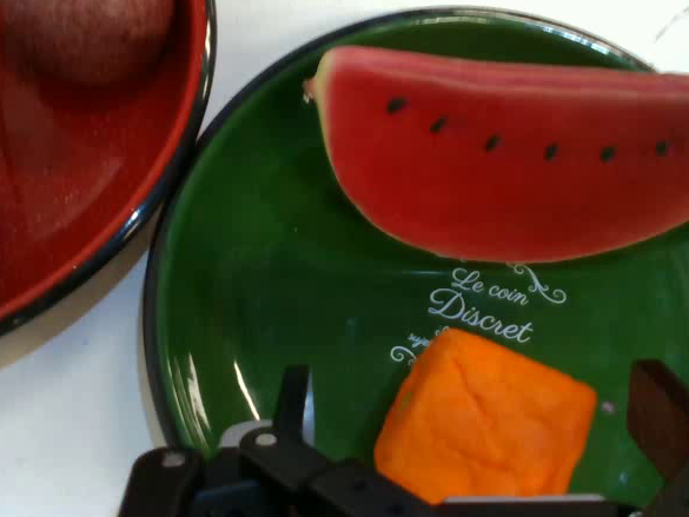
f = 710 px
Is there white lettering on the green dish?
Yes, there is
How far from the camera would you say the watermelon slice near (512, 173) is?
approximately 217 millimetres
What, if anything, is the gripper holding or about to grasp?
An orange block between its jaws
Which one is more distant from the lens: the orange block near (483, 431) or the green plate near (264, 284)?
the green plate
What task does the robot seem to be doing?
It seems to be picking up or putting down an object on a dish.
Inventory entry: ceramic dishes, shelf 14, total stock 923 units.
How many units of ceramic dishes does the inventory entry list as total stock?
The entry lists a total stock of 923 units.
